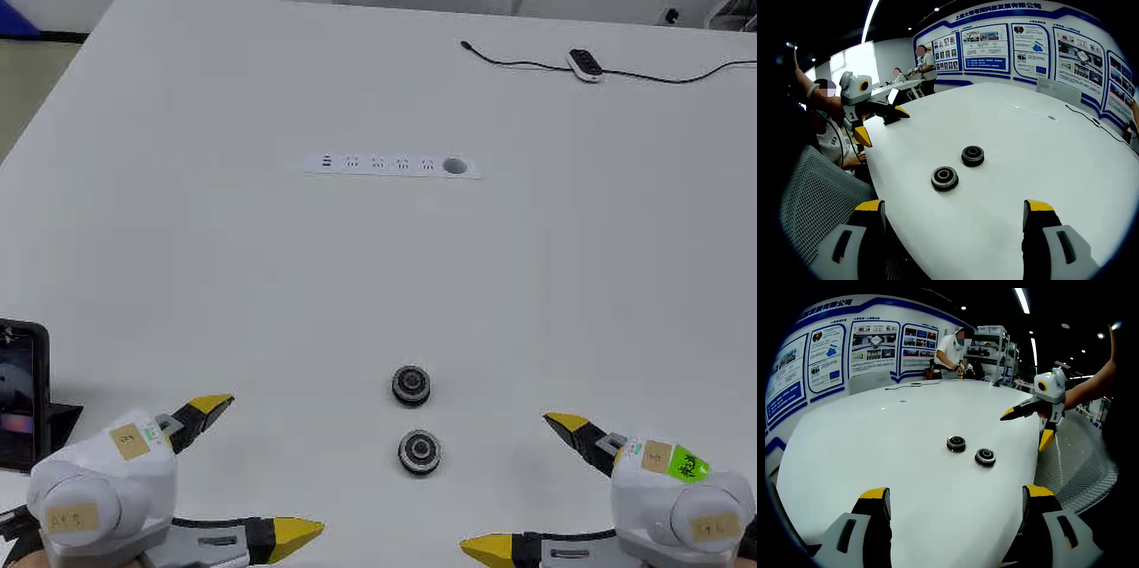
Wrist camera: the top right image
**Question:** What depth would a depth sensor at the camera report for point (988, 77) in mm? Roughly is fine. Reply in plain English.
**Answer:** The distance between the camera and point (988, 77) comes out to 2258 mm.

**Question:** Compute the depth of point (987, 158) in camera coordinates. I need it in mm. Roughly is fine. Reply in plain English.
**Answer:** In camera coordinates, point (987, 158) has a depth of 246 mm.

**Question:** distance from point (1030, 204) to point (988, 77) in mm? Roughly is fine. Reply in plain English.
**Answer:** As the crow flies, point (1030, 204) to point (988, 77) is 2690 mm.

**Question:** Pick the nearer of point (1030, 204) and point (986, 166). Reply in plain English.
**Answer:** Point (1030, 204) and point (986, 166) differ in depth, and the closer of them is point (1030, 204).

**Question:** How much farther off is point (1005, 119) than point (894, 228) in mm? Roughly is fine. Reply in plain English.
**Answer:** Taking point (894, 228) as the reference, point (1005, 119) is farther away by 256 mm.

